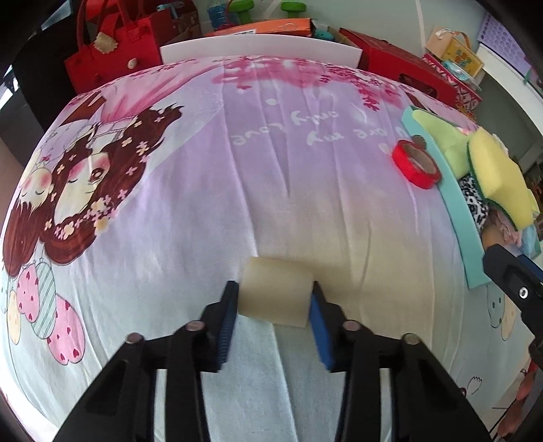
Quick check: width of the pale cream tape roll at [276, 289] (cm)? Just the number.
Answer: 3.8
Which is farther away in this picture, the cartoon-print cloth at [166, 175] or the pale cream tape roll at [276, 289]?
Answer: cartoon-print cloth
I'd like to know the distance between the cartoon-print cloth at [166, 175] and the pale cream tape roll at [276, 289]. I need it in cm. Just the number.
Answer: 12.0
